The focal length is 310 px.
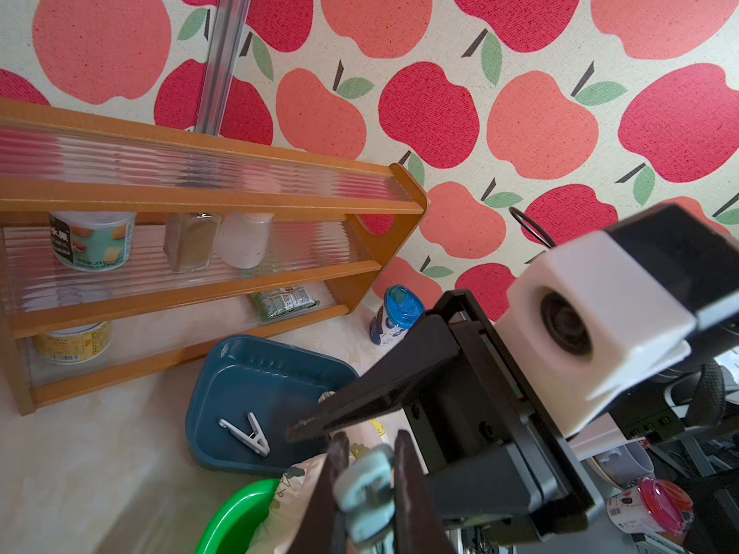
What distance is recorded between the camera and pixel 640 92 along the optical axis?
1.555 ft

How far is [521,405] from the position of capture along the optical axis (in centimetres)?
13.1

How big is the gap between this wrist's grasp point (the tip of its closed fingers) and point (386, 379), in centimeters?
4.2

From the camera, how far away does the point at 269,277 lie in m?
0.435

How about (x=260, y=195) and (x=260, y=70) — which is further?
(x=260, y=70)

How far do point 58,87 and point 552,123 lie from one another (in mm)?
686

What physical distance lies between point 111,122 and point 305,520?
33.8 cm

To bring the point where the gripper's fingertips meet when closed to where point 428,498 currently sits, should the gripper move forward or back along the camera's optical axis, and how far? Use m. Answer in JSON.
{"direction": "back", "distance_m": 0.029}

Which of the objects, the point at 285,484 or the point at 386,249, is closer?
the point at 285,484

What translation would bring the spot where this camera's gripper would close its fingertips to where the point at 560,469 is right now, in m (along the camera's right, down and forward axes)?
(0.076, 0.023, 0.029)

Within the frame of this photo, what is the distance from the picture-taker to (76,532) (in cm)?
31.0

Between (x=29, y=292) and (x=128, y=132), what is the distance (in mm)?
162

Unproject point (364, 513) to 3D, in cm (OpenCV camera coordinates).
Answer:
(-0.1, 4.6, 6.5)

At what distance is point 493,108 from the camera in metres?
0.524

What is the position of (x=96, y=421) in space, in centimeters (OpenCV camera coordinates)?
(-32.3, 16.0, 36.8)

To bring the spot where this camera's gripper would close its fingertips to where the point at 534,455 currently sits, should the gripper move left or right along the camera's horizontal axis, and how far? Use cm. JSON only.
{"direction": "right", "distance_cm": 6.3}

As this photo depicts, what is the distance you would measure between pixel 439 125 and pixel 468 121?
5.0 centimetres

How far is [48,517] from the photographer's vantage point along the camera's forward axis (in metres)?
0.306

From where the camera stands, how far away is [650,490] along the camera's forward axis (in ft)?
2.256

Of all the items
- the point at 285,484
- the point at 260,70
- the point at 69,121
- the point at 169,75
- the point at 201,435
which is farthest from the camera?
the point at 260,70

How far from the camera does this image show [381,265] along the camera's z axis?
595mm

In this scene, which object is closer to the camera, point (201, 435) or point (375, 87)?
point (201, 435)

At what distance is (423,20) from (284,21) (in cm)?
23.3

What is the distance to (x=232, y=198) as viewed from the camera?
28.8 centimetres

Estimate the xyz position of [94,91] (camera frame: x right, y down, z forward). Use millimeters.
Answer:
(-352, -223, 392)

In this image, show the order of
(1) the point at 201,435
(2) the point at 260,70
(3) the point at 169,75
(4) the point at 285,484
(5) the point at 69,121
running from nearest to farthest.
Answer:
(5) the point at 69,121, (4) the point at 285,484, (1) the point at 201,435, (3) the point at 169,75, (2) the point at 260,70

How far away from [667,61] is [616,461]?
781 mm
